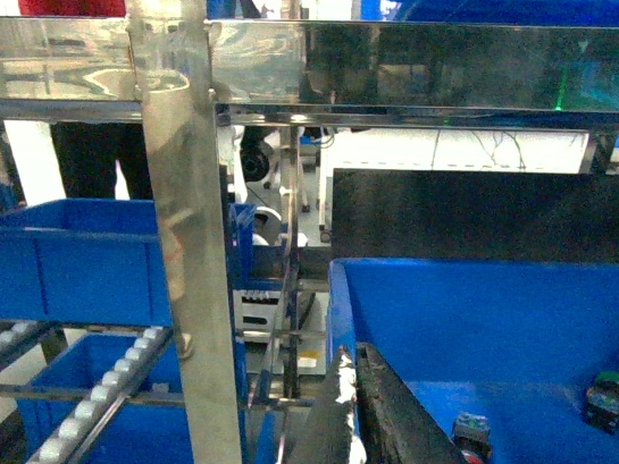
From the camera's point of view, which is nearer: pixel (481, 39) or the red button seen at (471, 438)?
Answer:
pixel (481, 39)
If you measured straight from the red button seen at (471, 438) to pixel (493, 30) with a ruler, what would you get (centimeters)? A rough figure will do.
Answer:
39
Based on this photo, what's the distance between pixel (507, 47) and pixel (550, 255) (centimeters)? A rough figure will do.
Answer:
40
